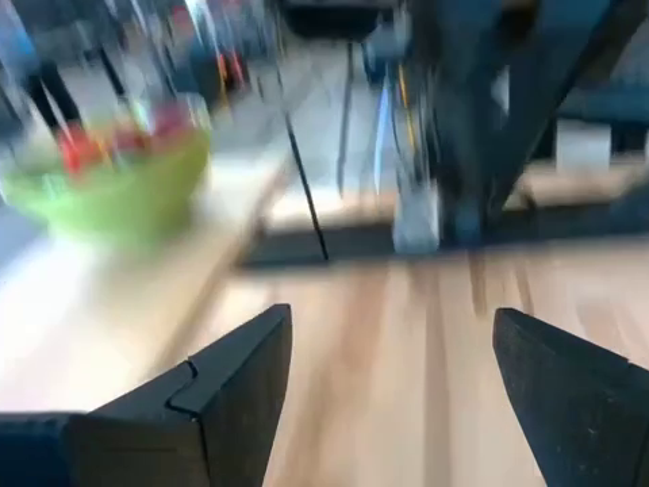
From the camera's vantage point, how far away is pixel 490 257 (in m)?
0.462

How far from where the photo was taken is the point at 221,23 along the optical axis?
4166 mm

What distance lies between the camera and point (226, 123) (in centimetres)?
406.4

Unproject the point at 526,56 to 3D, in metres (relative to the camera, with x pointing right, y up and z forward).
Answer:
(0.060, 0.056, 0.126)

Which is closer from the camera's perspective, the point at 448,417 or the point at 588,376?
the point at 588,376

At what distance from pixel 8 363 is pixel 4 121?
4324 mm

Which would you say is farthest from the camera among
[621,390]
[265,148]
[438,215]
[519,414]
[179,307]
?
[265,148]

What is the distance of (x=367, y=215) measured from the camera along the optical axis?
0.576 m

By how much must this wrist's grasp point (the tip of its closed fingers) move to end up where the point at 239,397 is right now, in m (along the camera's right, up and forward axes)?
(-0.031, -0.005, -0.035)

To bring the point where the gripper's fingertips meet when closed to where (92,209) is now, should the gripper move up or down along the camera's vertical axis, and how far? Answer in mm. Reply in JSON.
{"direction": "up", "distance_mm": 42}

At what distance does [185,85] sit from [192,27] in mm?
605

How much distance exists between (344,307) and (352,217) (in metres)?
0.164

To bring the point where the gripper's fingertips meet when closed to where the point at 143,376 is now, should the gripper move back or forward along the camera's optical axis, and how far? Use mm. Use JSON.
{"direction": "forward", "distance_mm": 122}

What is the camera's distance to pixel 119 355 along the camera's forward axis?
25.0 centimetres

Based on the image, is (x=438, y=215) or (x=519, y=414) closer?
(x=519, y=414)

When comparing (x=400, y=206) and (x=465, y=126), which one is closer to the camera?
(x=465, y=126)

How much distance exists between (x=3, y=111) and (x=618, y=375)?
15.070ft

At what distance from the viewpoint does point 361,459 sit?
1.033ft

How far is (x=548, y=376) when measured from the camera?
0.258ft

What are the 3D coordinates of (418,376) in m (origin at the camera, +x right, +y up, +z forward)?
(0.079, -0.112, 0.361)

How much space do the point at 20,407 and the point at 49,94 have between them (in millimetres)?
4052

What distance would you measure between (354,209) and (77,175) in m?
0.363

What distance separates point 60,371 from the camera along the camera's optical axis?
25.0 centimetres

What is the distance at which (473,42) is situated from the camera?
0.438ft

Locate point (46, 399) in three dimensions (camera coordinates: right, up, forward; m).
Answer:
(-0.143, -0.081, 0.234)

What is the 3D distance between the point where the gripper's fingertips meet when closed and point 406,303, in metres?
0.337

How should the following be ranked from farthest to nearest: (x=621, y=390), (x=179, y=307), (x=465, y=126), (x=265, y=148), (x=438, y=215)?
(x=265, y=148) → (x=438, y=215) → (x=179, y=307) → (x=465, y=126) → (x=621, y=390)
